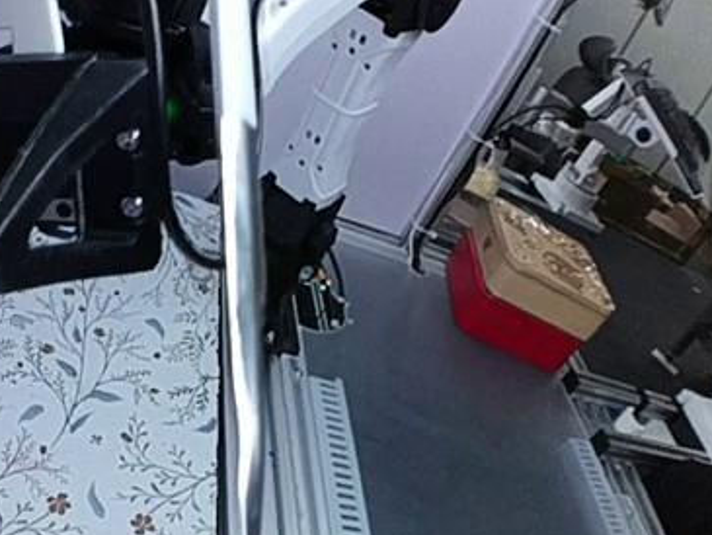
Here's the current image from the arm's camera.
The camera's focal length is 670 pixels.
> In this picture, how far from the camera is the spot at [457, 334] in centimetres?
86.6
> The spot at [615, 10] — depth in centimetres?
369.2
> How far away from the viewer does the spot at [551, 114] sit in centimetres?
88.3
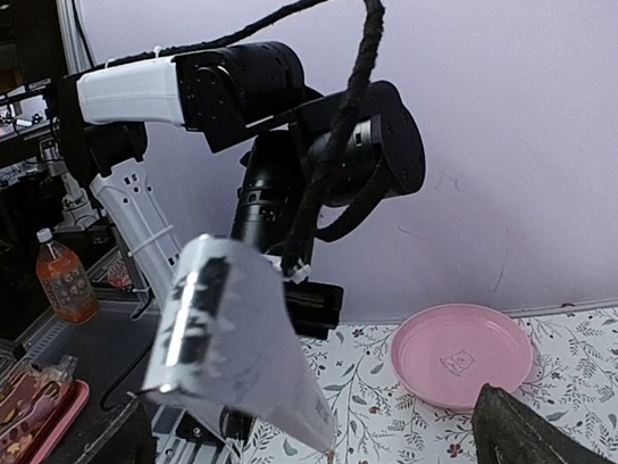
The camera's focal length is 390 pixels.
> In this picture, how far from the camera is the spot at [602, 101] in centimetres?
43.7
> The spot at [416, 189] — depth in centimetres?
22.0
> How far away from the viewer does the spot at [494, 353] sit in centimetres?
48.1
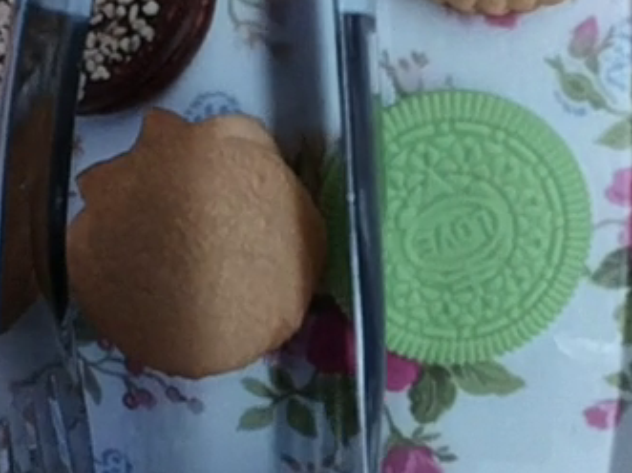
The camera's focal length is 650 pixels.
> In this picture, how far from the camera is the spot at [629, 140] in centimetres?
10.1
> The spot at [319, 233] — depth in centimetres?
10.2
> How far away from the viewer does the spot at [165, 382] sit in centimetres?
12.0
